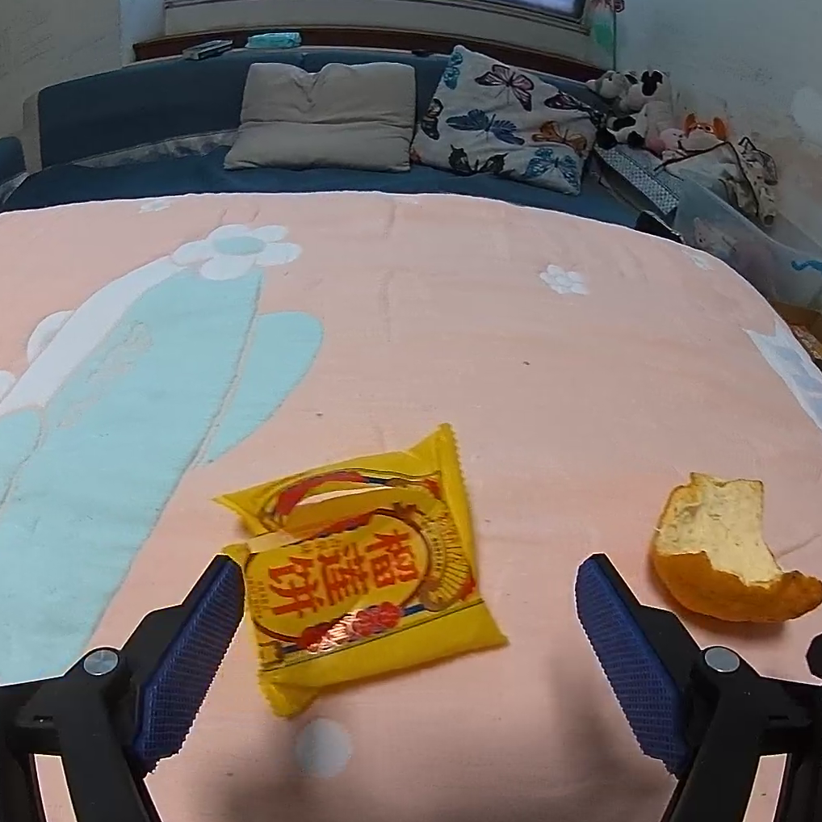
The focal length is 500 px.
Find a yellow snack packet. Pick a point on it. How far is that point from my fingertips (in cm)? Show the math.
Where the fingertips would meet: pixel (405, 560), depth ≈ 13.1 cm
Yellow snack packet: pixel (356, 559), depth ≈ 15.9 cm
Ahead = object depth - fingertip depth = 15.9 - 13.1 = 2.8 cm
Right of the fingertips ≈ -1.6 cm
Down from the fingertips ≈ 0.8 cm
Straight-line distance = sqrt(ahead^2 + right^2 + down^2) = sqrt(2.8^2 + (-1.6)^2 + 0.8^2) = 3.3 cm
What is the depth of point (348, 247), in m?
0.365
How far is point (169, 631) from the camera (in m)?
0.080
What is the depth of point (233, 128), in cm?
143.5
